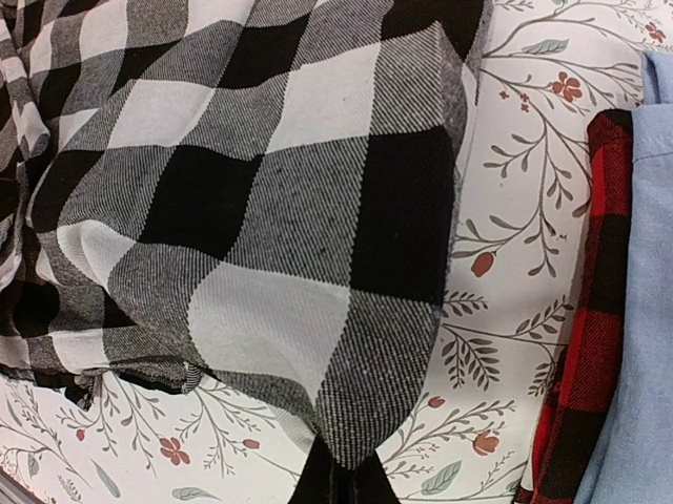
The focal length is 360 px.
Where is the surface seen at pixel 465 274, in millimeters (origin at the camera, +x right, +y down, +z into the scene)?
(50, 10, 137)

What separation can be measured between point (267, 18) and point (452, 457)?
220 millimetres

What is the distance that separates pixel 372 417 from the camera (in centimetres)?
7.1

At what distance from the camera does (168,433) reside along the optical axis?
154mm

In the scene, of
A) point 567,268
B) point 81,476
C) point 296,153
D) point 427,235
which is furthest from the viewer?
point 81,476

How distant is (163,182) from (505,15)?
16.9cm

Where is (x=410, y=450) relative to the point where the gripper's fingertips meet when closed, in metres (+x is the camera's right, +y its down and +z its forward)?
(0.030, 0.035, 0.044)

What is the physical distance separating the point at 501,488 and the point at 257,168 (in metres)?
0.174

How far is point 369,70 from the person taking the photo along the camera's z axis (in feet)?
0.326

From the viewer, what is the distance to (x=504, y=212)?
0.442ft

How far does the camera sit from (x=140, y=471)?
6.20 inches

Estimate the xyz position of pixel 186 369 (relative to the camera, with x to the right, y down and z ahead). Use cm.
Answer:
(-6.9, 5.4, 14.8)

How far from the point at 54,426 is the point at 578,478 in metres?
0.296

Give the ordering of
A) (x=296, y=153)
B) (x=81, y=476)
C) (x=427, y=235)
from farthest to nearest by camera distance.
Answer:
(x=81, y=476) → (x=296, y=153) → (x=427, y=235)

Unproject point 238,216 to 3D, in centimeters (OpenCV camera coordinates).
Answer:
(-3.1, -1.0, 10.8)

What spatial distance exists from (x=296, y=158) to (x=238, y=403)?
0.368 ft

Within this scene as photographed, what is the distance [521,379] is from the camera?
5.18 inches

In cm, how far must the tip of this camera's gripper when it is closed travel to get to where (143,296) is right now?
7.1

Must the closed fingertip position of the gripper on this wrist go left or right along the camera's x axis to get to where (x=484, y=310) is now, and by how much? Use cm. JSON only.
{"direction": "right", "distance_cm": 5.7}

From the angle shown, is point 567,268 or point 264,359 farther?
point 567,268

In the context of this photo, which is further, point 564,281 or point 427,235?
point 564,281

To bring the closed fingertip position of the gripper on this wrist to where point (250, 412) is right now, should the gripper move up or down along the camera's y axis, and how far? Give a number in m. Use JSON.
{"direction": "down", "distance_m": 0.021}

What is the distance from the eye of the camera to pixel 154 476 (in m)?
0.156

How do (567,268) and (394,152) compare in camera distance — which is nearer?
(394,152)

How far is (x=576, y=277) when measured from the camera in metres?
0.129

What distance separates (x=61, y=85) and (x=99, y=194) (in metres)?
0.135

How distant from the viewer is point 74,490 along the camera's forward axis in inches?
6.57
